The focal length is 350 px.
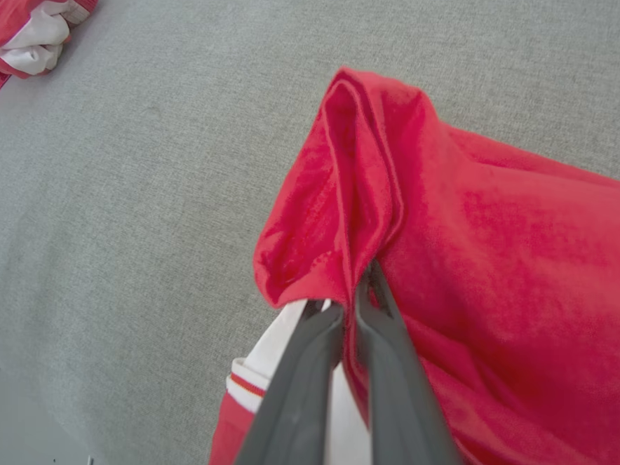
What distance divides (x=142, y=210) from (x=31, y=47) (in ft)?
0.77

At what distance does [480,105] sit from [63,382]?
0.954 feet

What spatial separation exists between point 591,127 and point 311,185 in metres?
0.13

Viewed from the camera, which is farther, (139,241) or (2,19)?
(2,19)

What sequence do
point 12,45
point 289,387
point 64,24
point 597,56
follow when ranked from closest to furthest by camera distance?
point 289,387, point 597,56, point 12,45, point 64,24

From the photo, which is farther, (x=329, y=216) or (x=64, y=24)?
(x=64, y=24)

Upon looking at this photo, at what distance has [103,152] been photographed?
27.0 centimetres

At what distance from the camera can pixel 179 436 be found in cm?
18.1

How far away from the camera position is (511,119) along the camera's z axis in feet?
0.51

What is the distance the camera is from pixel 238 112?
227 millimetres

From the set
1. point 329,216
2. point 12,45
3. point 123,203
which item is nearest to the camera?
point 329,216

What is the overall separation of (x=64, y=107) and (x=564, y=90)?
14.88 inches

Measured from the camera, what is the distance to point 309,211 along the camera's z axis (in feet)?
0.40

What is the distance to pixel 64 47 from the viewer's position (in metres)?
0.38

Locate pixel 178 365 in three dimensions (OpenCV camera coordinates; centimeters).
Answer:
(-6.8, 6.9, 19.1)

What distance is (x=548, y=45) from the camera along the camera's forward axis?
0.16 m

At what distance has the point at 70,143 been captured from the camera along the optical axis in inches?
11.61

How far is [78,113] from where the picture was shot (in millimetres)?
306

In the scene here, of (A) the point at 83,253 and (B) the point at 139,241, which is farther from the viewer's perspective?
(A) the point at 83,253

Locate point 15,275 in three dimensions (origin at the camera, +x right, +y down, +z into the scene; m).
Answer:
(-0.218, 0.032, 0.281)

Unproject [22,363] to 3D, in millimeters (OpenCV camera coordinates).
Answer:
(-191, 88, 251)

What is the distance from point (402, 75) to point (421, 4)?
0.06m

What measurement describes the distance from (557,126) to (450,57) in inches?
2.85
